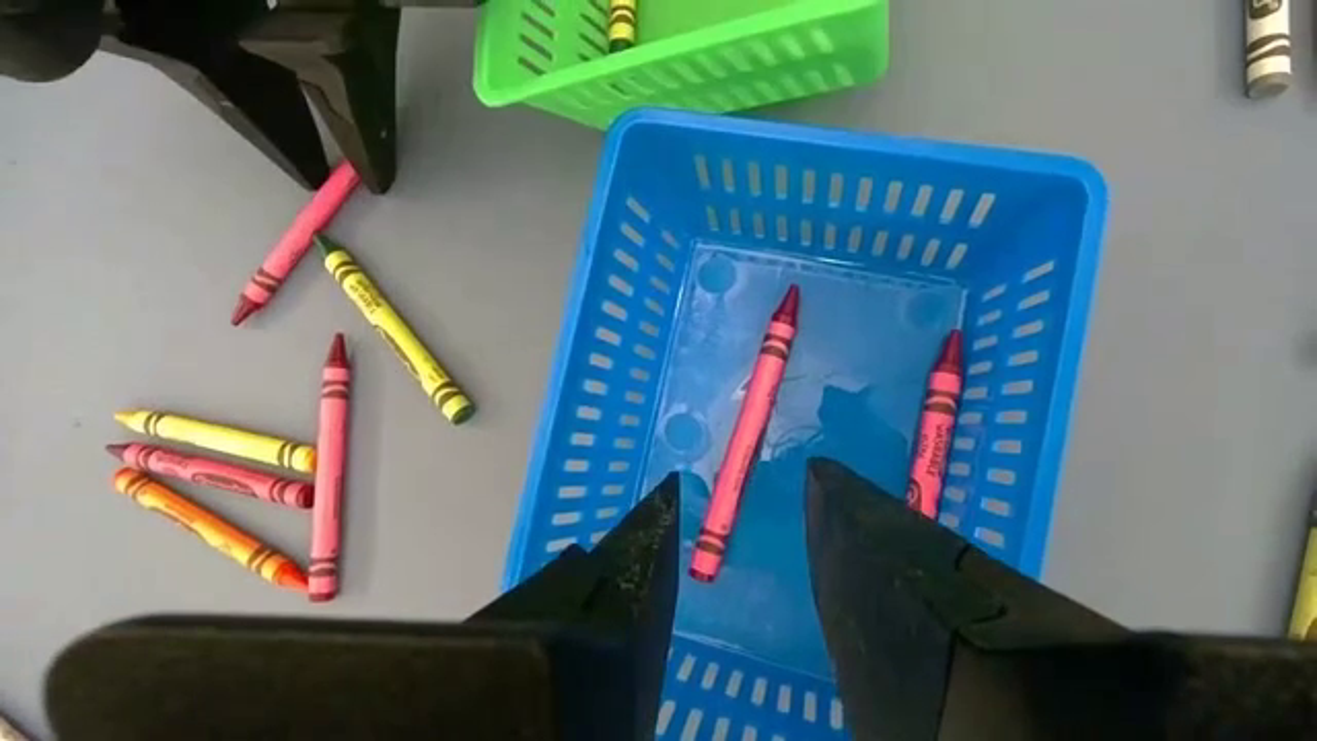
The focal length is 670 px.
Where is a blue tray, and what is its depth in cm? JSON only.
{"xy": [865, 153], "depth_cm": 15.2}
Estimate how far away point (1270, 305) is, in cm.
17.9
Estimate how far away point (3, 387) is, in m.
0.27
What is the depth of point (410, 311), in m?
0.23
